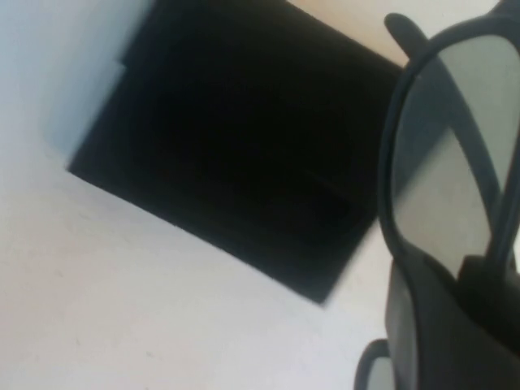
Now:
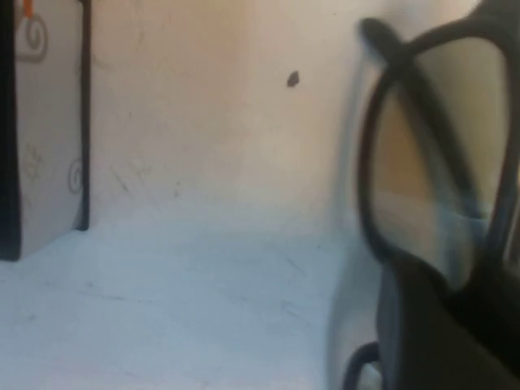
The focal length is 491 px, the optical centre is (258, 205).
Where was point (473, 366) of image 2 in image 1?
on the gripper
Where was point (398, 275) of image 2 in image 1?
on the gripper
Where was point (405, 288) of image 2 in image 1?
on the gripper
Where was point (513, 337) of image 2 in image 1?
on the gripper
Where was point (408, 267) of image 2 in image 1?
on the gripper
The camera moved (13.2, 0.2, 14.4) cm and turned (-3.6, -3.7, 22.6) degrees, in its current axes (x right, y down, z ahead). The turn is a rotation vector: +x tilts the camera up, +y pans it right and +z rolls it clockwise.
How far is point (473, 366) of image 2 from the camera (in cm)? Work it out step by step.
In image 1: it moves with the camera, so can't triangulate
Estimated depth ≈ 7.3 cm
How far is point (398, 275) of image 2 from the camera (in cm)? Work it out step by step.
In image 1: it moves with the camera, so can't triangulate
Estimated depth ≈ 10.5 cm
